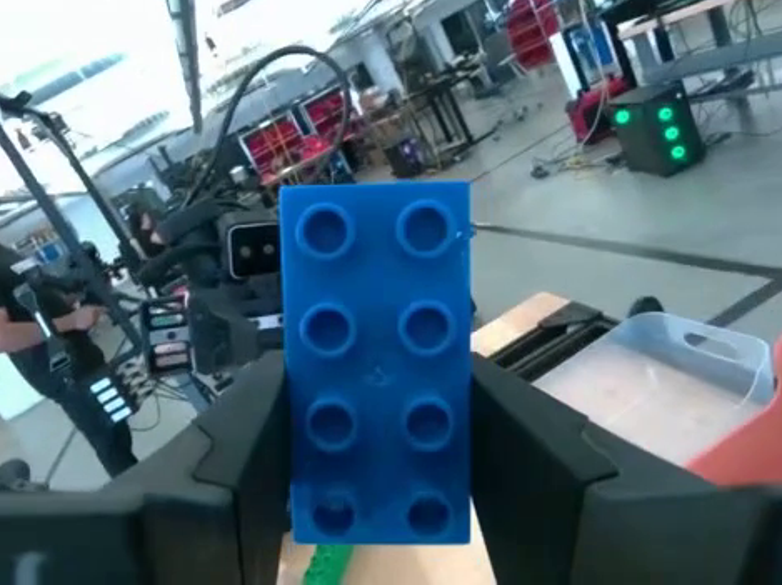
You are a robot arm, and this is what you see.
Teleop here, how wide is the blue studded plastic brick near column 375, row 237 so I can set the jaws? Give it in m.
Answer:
0.031 m
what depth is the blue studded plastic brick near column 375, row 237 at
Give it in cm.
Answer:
9.0 cm
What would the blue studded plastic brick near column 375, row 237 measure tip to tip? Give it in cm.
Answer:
6.1 cm
